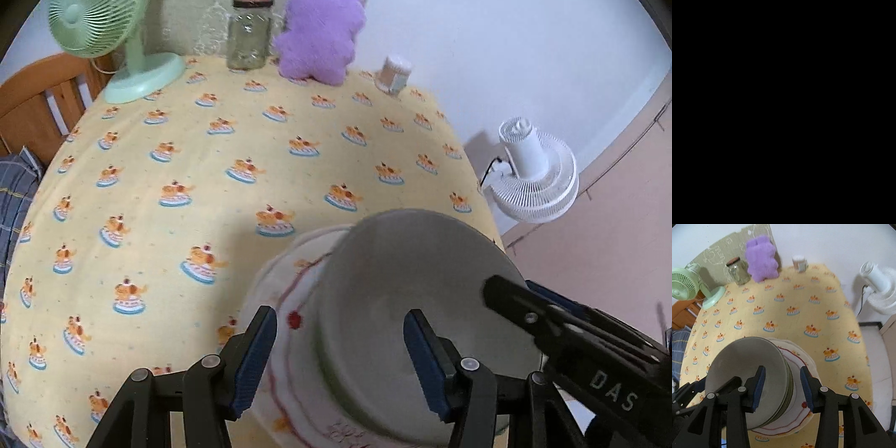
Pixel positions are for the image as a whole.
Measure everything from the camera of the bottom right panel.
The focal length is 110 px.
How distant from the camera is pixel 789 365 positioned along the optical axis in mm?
195

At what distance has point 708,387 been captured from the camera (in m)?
0.109

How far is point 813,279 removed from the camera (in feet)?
1.214

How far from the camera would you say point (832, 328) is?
0.847 feet

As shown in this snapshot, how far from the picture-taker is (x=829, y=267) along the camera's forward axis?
0.449 meters

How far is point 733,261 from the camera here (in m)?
0.342

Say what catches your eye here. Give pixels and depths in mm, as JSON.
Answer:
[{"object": "white plate", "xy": [800, 360], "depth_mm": 188}]

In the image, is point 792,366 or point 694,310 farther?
point 694,310

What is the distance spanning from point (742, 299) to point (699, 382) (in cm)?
35.5

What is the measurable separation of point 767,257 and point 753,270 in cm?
8.2

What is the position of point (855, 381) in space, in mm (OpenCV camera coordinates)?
(165, 100, 185)

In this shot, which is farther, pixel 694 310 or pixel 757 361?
pixel 694 310

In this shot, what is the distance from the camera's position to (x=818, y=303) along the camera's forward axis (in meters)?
0.304

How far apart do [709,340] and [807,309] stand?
364 millimetres

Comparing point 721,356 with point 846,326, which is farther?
point 846,326

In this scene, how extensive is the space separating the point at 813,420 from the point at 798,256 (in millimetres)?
556

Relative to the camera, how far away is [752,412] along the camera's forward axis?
0.060m

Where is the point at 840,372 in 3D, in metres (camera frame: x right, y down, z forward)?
(0.128, 0.080, 0.204)
